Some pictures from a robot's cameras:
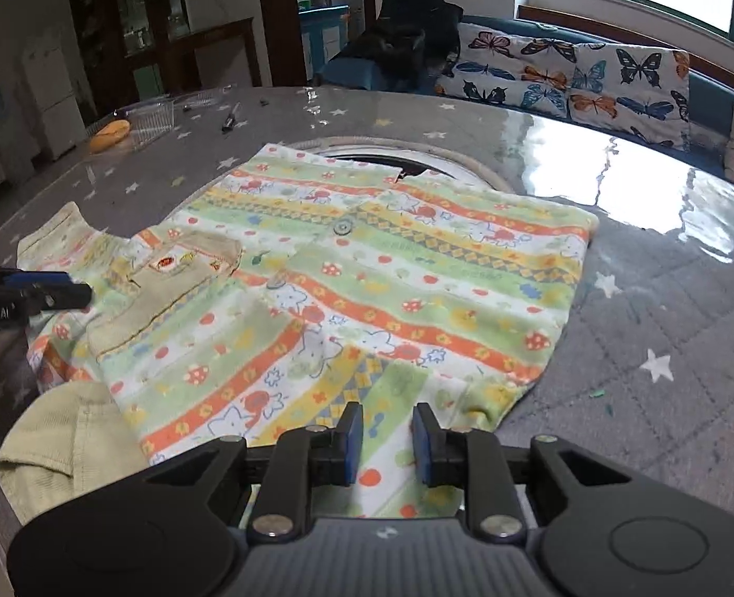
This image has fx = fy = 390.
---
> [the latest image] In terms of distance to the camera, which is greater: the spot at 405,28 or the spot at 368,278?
spot at 405,28
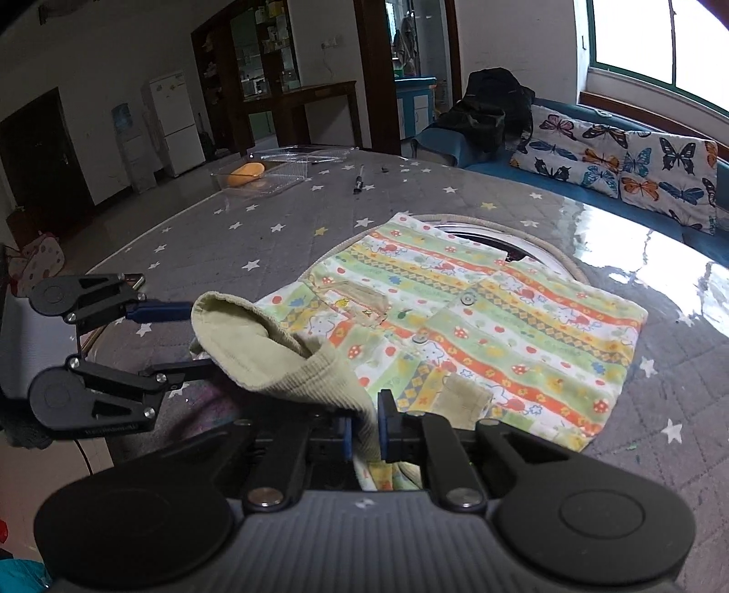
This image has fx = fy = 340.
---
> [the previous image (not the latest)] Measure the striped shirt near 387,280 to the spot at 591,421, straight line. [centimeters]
14.5
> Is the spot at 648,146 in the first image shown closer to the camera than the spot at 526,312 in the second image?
nope
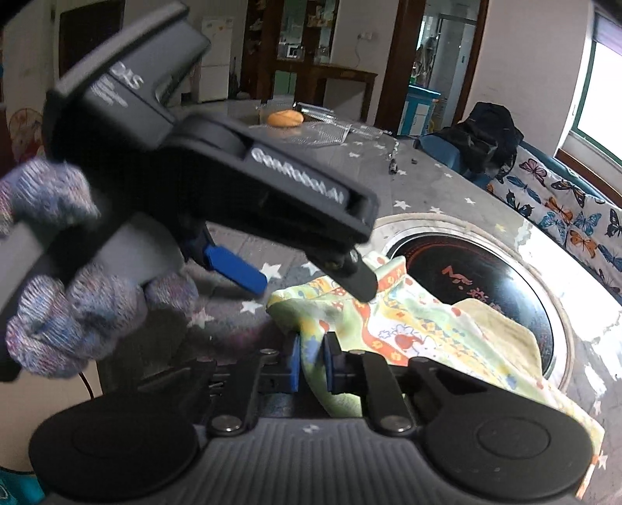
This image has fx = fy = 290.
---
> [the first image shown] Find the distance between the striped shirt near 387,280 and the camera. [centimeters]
24.0
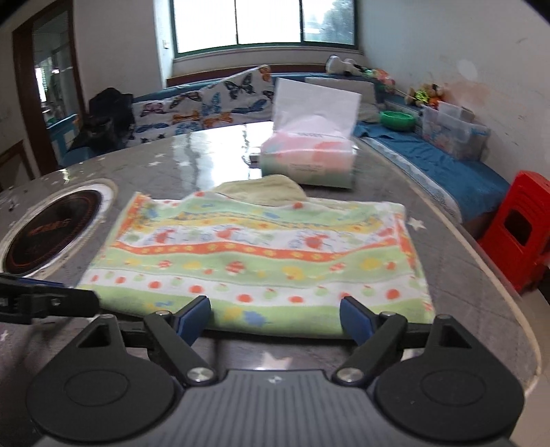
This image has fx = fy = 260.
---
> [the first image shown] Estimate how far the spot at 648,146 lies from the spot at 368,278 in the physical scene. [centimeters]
167.6
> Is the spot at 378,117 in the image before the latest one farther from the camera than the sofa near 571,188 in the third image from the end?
yep
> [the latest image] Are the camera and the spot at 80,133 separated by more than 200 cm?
nope
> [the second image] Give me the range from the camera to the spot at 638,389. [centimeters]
20.6
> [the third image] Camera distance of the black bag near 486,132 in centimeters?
133.0
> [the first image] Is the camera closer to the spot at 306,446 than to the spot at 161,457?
yep
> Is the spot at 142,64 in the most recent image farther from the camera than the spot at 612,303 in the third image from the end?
yep
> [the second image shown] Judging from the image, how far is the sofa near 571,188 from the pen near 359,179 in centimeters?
130.1
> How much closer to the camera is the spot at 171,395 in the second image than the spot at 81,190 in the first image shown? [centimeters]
17.4
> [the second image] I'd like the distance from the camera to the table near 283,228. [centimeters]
47.4
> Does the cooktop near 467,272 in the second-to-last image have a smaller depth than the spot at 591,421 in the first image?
nope
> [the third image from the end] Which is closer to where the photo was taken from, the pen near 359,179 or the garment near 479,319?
garment
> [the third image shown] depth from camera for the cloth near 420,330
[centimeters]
20.5
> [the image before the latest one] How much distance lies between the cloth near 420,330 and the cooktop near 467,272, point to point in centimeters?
15.6
